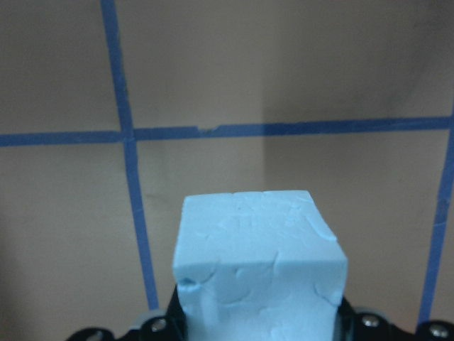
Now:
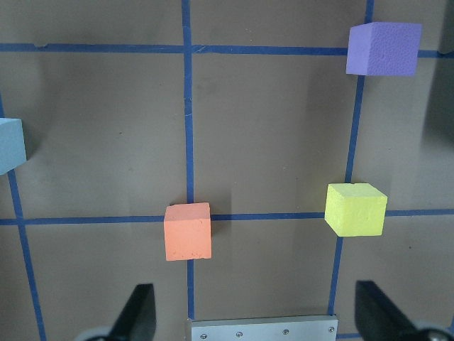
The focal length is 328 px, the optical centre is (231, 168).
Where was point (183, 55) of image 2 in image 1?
[448, 132]
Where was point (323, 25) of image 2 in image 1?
out of view
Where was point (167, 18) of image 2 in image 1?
[431, 71]
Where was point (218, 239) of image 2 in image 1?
out of view
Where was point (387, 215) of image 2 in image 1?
out of view
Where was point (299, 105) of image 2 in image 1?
out of view
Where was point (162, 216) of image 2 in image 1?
out of view
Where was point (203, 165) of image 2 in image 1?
[449, 297]
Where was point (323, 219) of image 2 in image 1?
out of view
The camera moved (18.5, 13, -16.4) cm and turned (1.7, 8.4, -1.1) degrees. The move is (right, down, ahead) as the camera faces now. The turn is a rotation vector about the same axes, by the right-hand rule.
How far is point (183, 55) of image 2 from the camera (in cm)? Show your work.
Match in image 1: (448, 132)
Lens distortion: small
Without the rotation = (448, 132) rotated by (-1.7, -8.4, 1.1) degrees = (385, 148)
Shift in x = 385 - 183 = 202 px
Pixels from centre = 385 - 231 = 154 px
Depth = (focal length * move right - pixels from centre * move ahead) / shift = (328 * 18.5 - 154 * (-16.4)) / 202 = (6068 - (-2525.6)) / 202 = 8593.6 / 202 = 42.5 cm
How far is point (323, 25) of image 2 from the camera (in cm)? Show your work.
Match in image 1: out of view, so can't triangulate
Depth by eye ~ 42.8 cm
